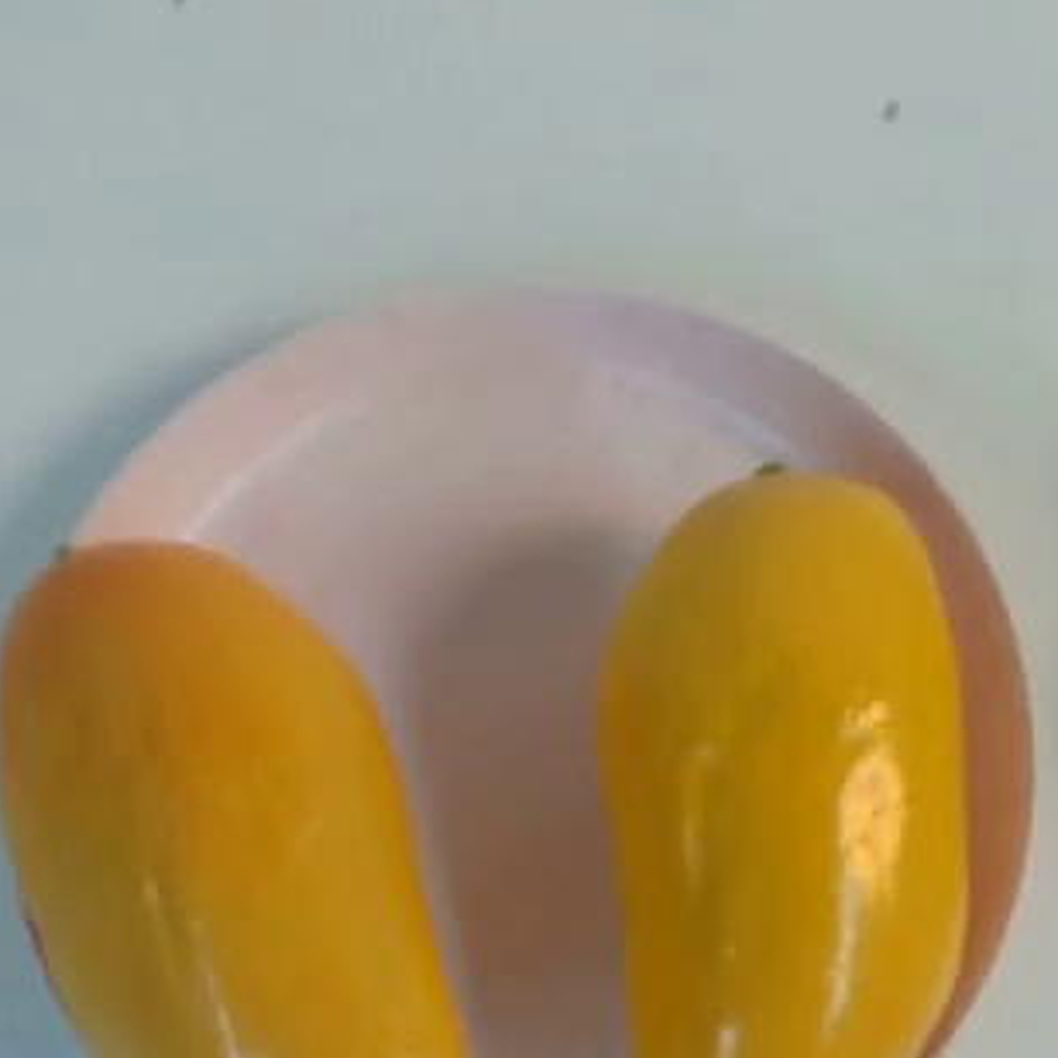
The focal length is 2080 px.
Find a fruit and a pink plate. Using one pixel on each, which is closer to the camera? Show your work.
Fruit: pixel (200, 784), depth: about 33.0 cm
Pink plate: pixel (451, 475), depth: about 42.0 cm
Depths: 33.0 < 42.0
Closer: fruit
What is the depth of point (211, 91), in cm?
45.4
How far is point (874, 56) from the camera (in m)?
0.468
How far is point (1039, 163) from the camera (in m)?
0.460
